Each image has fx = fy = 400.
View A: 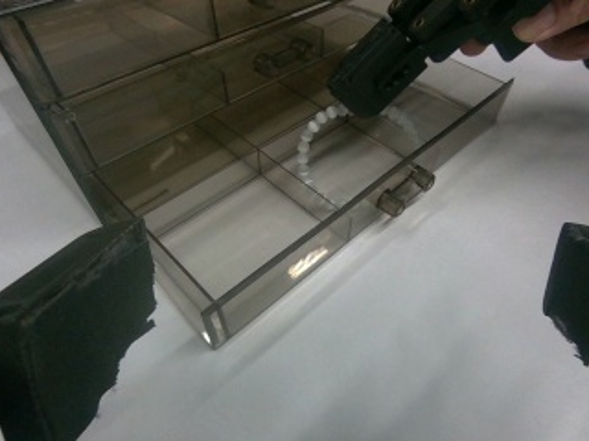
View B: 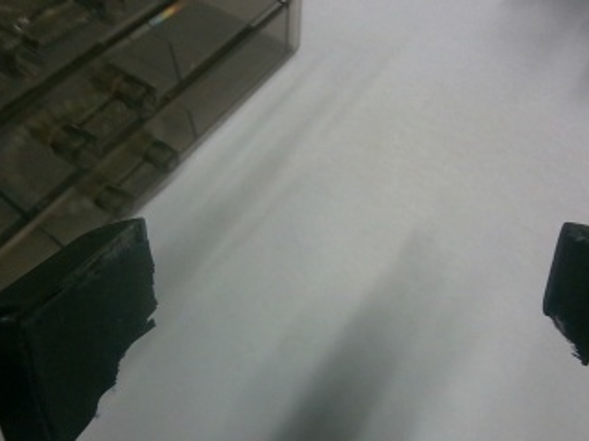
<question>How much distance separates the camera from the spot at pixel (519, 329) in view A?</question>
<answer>Approximately 6.4 inches</answer>
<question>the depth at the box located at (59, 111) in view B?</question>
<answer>Approximately 4.5 inches</answer>
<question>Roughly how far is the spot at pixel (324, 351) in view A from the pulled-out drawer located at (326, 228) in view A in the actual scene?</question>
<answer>Approximately 2.0 inches</answer>
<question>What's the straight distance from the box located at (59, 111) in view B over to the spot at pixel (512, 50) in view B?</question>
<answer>Approximately 9.4 inches</answer>
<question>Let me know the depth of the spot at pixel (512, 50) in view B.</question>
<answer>Approximately 9.0 inches</answer>
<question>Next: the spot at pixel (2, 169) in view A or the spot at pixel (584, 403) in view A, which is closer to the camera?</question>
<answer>The spot at pixel (584, 403) in view A</answer>
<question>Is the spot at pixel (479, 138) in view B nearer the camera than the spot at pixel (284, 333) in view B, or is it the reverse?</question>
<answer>The spot at pixel (284, 333) in view B</answer>
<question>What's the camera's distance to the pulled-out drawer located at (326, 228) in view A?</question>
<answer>Approximately 6.6 inches</answer>
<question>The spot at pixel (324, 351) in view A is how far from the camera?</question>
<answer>Approximately 6.2 inches</answer>
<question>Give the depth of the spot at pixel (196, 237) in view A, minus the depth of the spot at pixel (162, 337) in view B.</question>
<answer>2.0 inches</answer>
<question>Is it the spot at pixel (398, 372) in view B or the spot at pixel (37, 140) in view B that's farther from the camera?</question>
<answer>The spot at pixel (398, 372) in view B</answer>
